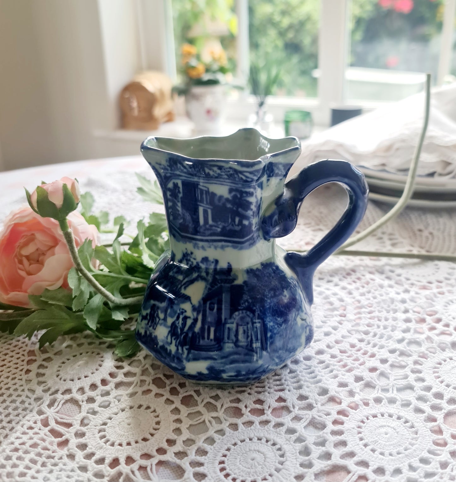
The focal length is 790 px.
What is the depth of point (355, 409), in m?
0.796
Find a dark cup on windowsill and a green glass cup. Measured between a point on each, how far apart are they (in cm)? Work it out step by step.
Dark cup on windowsill: at (344, 113), depth ~ 184.2 cm
Green glass cup: at (299, 124), depth ~ 193.0 cm
Difference across the image ~ 9.8 cm
Depth difference = 193.0 - 184.2 = 8.8 cm
Straight-line distance = sqrt(difference across the image**2 + depth difference**2) = sqrt(9.8**2 + 8.8**2) = 13.2 cm
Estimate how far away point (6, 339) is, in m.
0.913
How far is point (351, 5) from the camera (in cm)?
218.6
